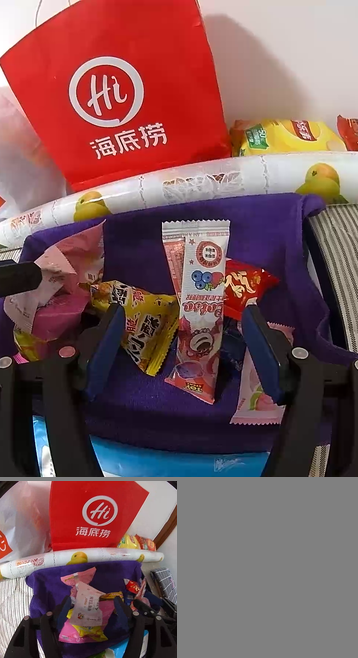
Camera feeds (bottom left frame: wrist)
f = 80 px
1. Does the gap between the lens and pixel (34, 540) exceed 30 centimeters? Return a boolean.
False
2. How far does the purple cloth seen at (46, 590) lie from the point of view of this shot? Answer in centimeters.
17.7 centimeters.
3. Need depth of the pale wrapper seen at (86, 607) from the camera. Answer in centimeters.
11.9 centimeters.
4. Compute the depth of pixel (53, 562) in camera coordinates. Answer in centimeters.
18.1 centimeters.
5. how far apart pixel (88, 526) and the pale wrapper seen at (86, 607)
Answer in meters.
0.182 meters.
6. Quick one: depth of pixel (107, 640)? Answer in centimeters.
13.0 centimeters.
